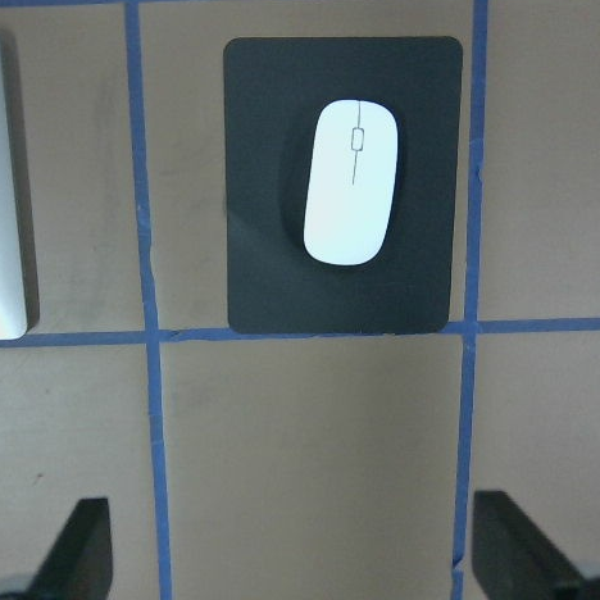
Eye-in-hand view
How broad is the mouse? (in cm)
5.8
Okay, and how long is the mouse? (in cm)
11.3
